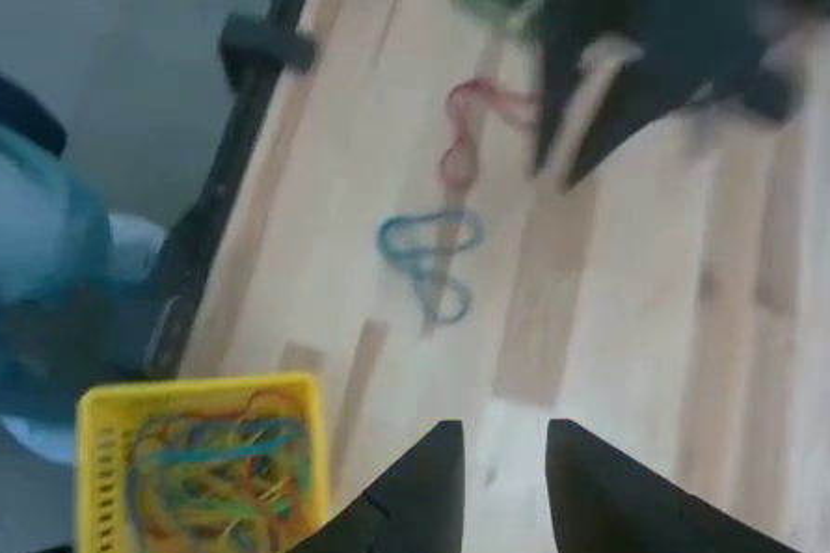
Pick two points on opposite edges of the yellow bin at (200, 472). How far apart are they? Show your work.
True size: about 11.6 cm
Edges: (79, 468), (328, 468)
Apparent size = 328 - 79 = 249 px
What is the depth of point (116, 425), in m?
0.311
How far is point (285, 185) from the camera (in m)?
0.389
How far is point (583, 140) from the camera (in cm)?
34.1
